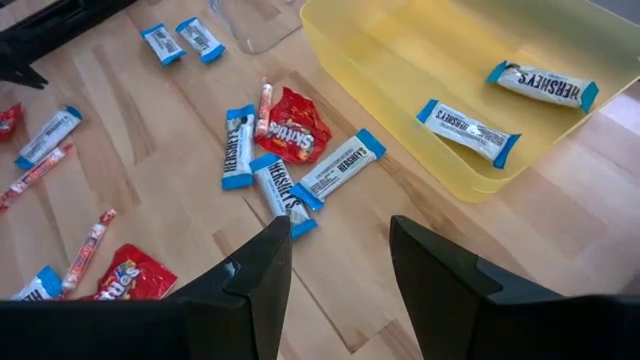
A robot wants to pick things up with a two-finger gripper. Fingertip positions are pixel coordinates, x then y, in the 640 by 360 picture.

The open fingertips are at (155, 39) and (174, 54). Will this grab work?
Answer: No

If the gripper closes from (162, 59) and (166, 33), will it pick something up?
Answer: No

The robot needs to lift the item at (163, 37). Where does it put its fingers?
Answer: [[148, 56], [180, 36]]

